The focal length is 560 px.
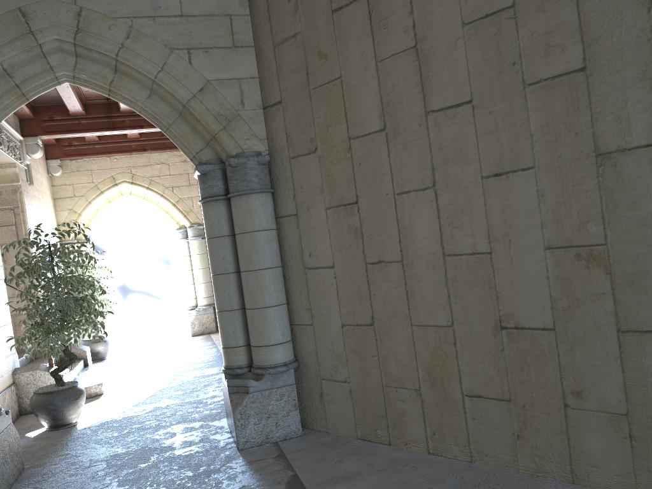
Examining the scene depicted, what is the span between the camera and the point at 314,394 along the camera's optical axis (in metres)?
3.52

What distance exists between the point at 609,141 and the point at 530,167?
0.32 metres

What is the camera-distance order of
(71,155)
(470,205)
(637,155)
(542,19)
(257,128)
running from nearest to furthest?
(637,155), (542,19), (470,205), (257,128), (71,155)

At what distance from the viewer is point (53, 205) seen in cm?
830

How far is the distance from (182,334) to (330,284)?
6.66 meters

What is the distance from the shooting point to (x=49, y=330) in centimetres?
432

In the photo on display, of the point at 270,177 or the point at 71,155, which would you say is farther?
the point at 71,155

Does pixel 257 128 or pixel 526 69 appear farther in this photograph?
pixel 257 128

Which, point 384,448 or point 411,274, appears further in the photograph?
point 384,448

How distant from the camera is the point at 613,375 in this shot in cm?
223

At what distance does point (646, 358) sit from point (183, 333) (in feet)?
26.9

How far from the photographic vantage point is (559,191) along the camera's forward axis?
7.51 ft

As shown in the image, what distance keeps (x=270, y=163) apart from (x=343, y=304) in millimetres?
1020

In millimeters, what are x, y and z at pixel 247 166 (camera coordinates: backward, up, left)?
(-3372, 623, 470)

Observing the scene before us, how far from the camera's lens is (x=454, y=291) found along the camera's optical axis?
270 centimetres

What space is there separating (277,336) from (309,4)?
191 cm

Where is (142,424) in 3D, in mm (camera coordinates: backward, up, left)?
(-4236, -1154, 1380)

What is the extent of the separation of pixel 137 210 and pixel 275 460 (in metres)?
8.35

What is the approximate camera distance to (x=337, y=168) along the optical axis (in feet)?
10.3

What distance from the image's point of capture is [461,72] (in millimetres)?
2535

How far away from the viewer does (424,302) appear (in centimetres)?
284

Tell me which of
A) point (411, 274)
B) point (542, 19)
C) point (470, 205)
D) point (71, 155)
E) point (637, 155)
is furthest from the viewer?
point (71, 155)

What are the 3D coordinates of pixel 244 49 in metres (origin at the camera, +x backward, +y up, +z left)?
(-3.39, 1.33, 0.49)
